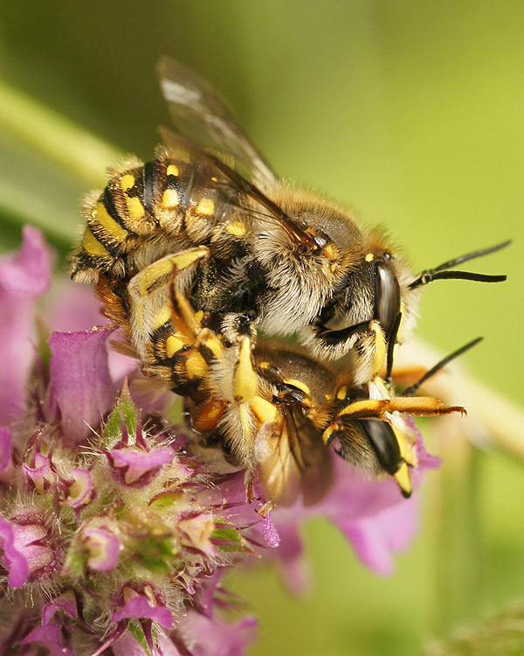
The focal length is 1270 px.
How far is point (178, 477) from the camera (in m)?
0.045
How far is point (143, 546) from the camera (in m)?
0.043
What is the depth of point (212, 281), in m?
0.048
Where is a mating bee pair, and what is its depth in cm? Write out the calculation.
Location: (247, 281)
Opposite edges: (160, 64), (408, 494)
Size in the image = sqrt((408 - 160)^2 + (494 - 64)^2) = 496 px
Real size ≈ 1.9 cm
Distance from the camera = focal length * real size / size in the image = 1270 * 1.9 / 496 = 4.9 cm
